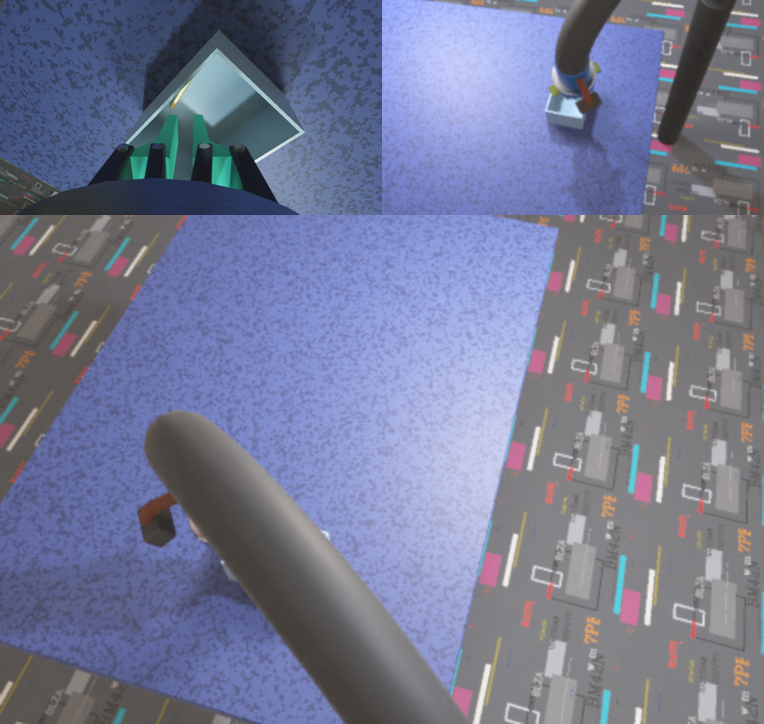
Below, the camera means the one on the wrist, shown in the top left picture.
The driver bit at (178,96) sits 2 in from the gripper's fingertips.
